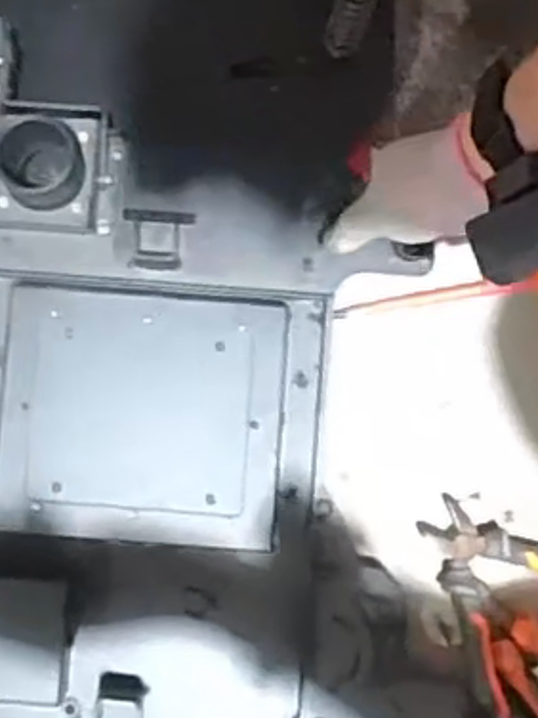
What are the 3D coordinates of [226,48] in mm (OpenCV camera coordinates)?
(-32, -227, 780)

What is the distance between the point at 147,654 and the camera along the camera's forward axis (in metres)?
0.689

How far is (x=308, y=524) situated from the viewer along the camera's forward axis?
2.300ft

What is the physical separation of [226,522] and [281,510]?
0.153 ft

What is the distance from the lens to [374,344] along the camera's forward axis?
0.753 meters

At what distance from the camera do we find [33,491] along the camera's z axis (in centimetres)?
65.7

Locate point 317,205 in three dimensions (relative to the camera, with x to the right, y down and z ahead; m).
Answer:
(0.032, -0.103, 0.721)

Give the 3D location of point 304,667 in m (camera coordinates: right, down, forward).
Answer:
(0.021, 0.194, 0.701)

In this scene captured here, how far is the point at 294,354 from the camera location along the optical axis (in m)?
0.709

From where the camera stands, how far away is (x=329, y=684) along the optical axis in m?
0.704

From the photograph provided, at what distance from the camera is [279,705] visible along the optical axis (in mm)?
697

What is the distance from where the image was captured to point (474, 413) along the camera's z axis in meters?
0.747

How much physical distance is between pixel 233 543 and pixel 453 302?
230 millimetres

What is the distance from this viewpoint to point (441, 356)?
0.750 m

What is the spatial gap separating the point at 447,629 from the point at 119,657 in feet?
0.706

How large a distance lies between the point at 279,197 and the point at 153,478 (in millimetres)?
204
